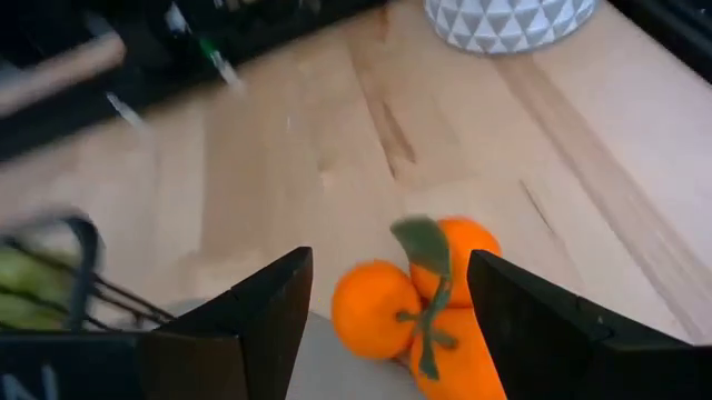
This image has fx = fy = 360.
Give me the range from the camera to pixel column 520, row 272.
approx. 8.6 centimetres
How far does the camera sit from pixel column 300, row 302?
approx. 9.3 centimetres
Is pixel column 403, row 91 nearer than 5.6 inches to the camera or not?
no
